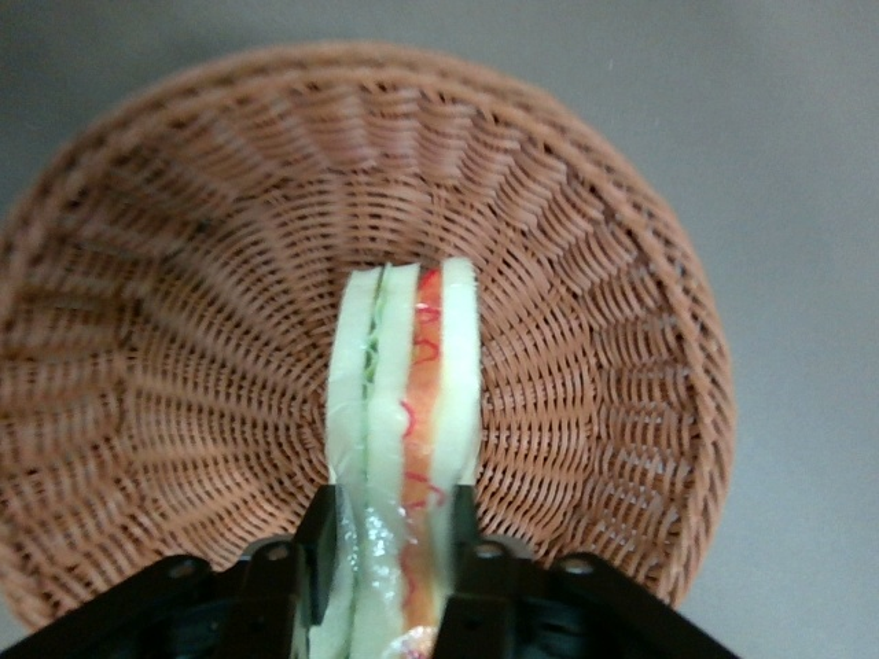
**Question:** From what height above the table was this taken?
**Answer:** 25.0 centimetres

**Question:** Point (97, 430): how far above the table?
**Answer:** 1.9 centimetres

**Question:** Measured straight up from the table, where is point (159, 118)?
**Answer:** 5.7 centimetres

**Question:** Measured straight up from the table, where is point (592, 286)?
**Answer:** 2.7 centimetres

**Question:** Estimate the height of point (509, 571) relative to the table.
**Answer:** 15.1 centimetres

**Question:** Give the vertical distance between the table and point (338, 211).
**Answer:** 1.6 centimetres

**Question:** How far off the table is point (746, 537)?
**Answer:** 0.0 centimetres

